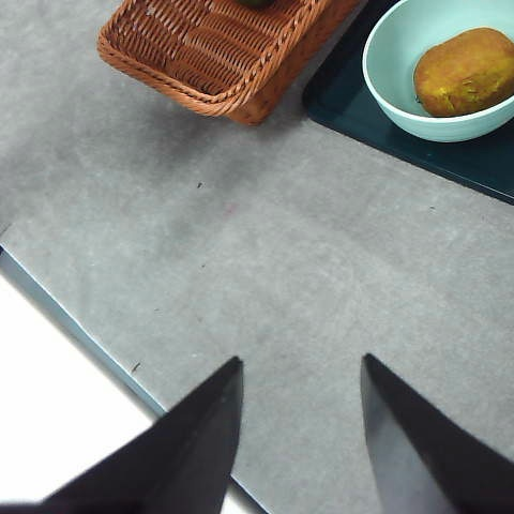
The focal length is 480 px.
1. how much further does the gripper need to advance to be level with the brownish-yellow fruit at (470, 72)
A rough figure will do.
9 in
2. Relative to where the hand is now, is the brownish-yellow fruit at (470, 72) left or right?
right
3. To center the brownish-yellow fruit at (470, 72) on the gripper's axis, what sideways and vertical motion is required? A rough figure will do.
right 4 in / up 3 in
